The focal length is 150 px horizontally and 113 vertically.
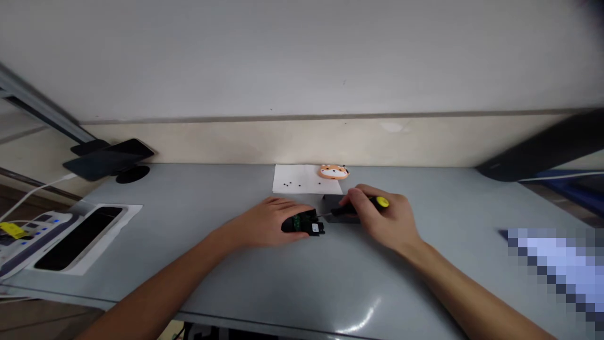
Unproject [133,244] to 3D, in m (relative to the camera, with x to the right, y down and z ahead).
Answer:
(-0.336, 0.202, 0.235)

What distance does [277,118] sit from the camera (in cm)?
31.1

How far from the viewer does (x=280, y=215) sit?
0.823 feet

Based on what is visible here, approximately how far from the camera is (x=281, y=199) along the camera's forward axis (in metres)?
0.300

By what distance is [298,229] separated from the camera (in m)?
0.300

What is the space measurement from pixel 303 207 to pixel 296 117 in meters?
0.243

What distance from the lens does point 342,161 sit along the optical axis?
17.39 inches

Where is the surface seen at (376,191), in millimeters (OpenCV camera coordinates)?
(95, 38, 227)

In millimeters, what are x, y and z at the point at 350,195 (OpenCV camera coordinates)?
(61, 45, 218)

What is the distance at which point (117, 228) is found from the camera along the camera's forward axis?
243mm

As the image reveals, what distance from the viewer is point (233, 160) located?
407mm

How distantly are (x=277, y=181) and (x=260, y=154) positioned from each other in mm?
111

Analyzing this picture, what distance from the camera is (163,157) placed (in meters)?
0.365

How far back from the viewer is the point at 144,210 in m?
0.283

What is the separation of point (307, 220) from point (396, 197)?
0.167m
